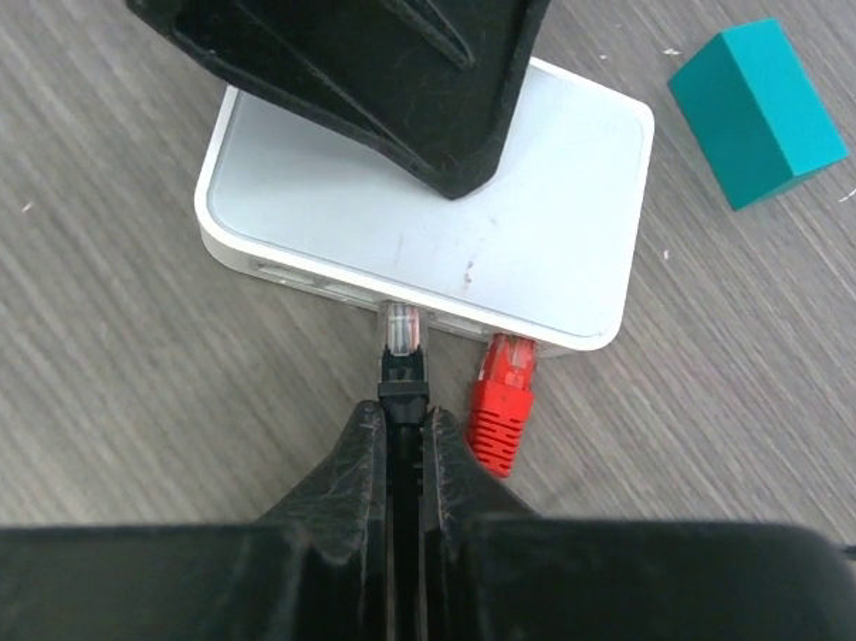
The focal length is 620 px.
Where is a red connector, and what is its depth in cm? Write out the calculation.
Location: (501, 397)
Endpoints: (471, 397), (530, 412)
Size in the image = √((530 - 471)² + (412 - 397)²) = 61 px
True size ≈ 1.4 cm
Depth = focal length × true size / size in the image = 620 × 1.4 / 61 = 14.2 cm
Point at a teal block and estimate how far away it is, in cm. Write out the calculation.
Location: (748, 99)
Endpoints: (715, 37), (793, 185)
Size in the image = √((793 - 715)² + (185 - 37)²) = 167 px
True size ≈ 5.1 cm
Depth = focal length × true size / size in the image = 620 × 5.1 / 167 = 18.9 cm
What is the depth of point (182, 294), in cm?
14.7
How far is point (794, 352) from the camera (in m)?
0.194
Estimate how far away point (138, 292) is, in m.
0.144
